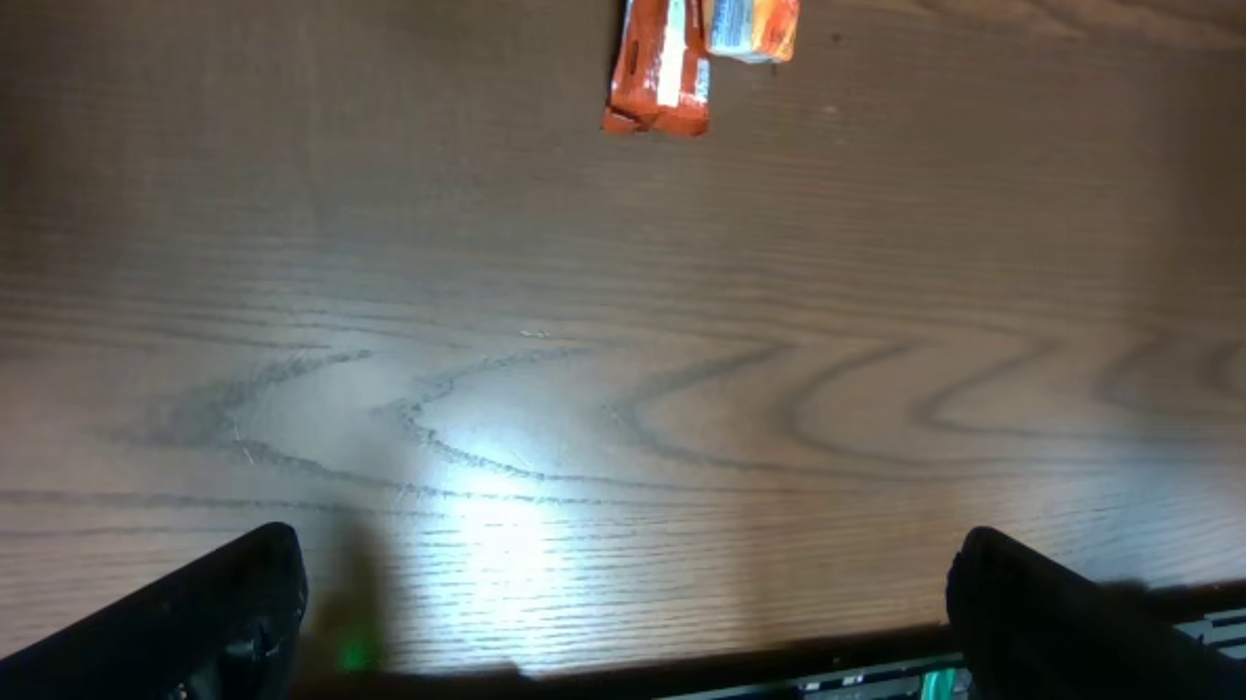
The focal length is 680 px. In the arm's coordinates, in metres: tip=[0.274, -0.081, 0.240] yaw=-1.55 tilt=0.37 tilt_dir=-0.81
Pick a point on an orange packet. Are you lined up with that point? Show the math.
Orange packet: pixel (662, 70)
Spot straight below the gripper: (477, 287)
Offset right in the image ≈ 0.082 m
Offset up in the image ≈ 0.101 m
Image right, in the arm's axes = (cos(yaw), sin(yaw)) = (cos(-1.55), sin(-1.55)) = (0.021, -1.000)
Image up, in the arm's axes = (-sin(yaw), cos(yaw)) = (1.000, 0.021)
Move = offset right × image right + offset up × image up = 0.082 × (0.021, -1.000) + 0.101 × (1.000, 0.021) = (0.103, -0.080) m
New position = tip + move = (0.274, -0.081) + (0.103, -0.080) = (0.377, -0.161) m
Length of the move = √(0.103² + (-0.080)²) = 0.130 m
Lined up (within 0.02 m)? 0.130 ≥ 0.02, so no
